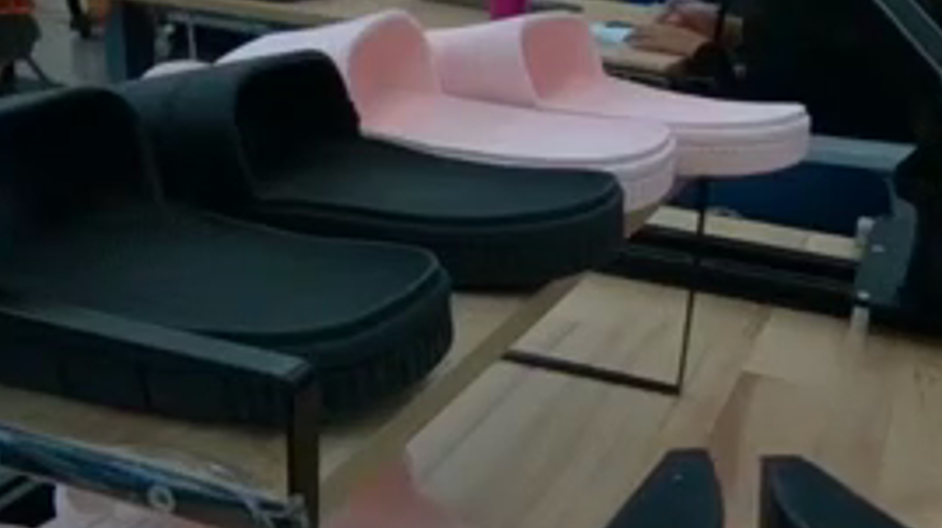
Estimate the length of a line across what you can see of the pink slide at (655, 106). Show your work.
Physical size ≈ 18.4 cm
Opposite edges: (447, 32), (800, 158)
Size in pixels = sqrt((800 - 447)^2 + (158 - 32)^2) = 375 px
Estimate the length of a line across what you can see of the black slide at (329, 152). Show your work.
Physical size ≈ 17.1 cm
Opposite edges: (123, 89), (618, 241)
Size in pixels = sqrt((618 - 123)^2 + (241 - 89)^2) = 518 px
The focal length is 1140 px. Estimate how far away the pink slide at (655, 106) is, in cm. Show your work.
Distance = focal length * physical size / size in pixels = 1140 * 18.4 / 375 = 55.9 cm
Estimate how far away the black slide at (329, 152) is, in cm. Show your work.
Distance = focal length * physical size / size in pixels = 1140 * 17.1 / 518 = 37.6 cm
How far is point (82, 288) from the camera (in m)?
0.29
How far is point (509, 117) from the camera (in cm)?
50.9
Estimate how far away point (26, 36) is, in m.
3.31
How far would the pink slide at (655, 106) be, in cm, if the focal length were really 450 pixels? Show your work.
Distance = focal length * physical size / size in pixels = 450 * 18.4 / 375 = 22.1 cm
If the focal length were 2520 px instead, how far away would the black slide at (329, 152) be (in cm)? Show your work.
Distance = focal length * physical size / size in pixels = 2520 * 17.1 / 518 = 83.2 cm
